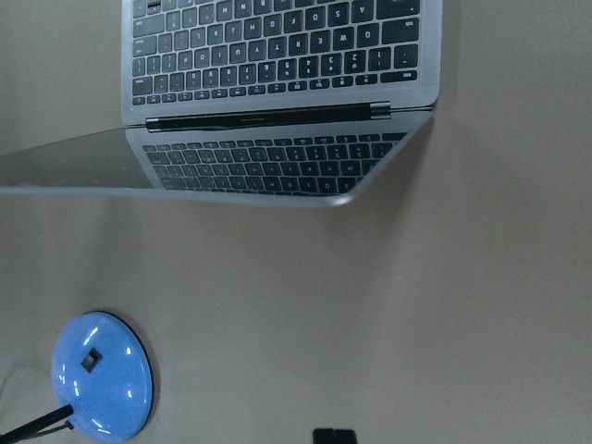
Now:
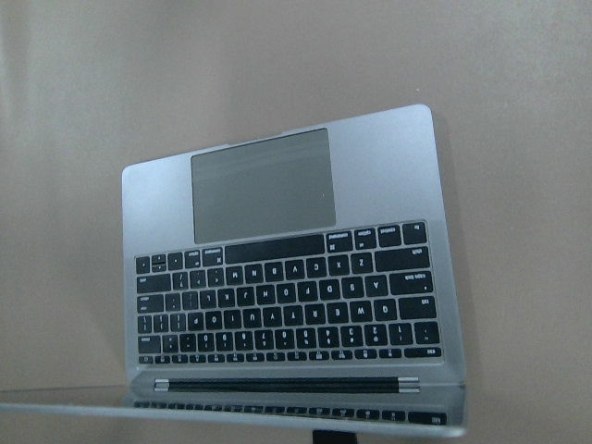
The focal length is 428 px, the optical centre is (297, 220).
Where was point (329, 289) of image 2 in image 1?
[315, 17]
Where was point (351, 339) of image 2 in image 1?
[331, 68]
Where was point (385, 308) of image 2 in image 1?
[367, 33]
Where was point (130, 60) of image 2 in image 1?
out of view
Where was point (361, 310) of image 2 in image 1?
[344, 37]
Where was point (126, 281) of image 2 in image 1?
[123, 27]
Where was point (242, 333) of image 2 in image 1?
[227, 69]
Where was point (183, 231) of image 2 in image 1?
out of view
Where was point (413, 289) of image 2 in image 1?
[399, 12]
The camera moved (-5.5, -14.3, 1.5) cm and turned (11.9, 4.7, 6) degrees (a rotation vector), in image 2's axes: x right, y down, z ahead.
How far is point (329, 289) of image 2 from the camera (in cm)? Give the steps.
Match in image 1: (315, 17)
Lens distortion: small
With the camera's turn undone = (315, 17) rotated by (-11.9, -4.7, -6) degrees = (264, 118)
Shift in y = 118 - 289 = -171 px
Pixels from centre = 118 - 220 = -102 px
Depth = (focal length · move down - pixels from centre · move ahead) / shift = (428 · (-14.3) - (-102) · 1.5) / (-171) = (-6120.4 - (-153)) / (-171) = -5967.4 / (-171) = 34.9 cm
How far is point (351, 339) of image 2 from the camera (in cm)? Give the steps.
Match in image 1: (331, 68)
Lens distortion: small
With the camera's turn undone = (331, 68) rotated by (-11.9, -4.7, -6) degrees = (284, 162)
Shift in y = 162 - 339 = -177 px
Pixels from centre = 162 - 220 = -58 px
Depth = (focal length · move down - pixels from centre · move ahead) / shift = (428 · (-14.3) - (-58) · 1.5) / (-177) = (-6120.4 - (-87)) / (-177) = -6033.4 / (-177) = 34.1 cm
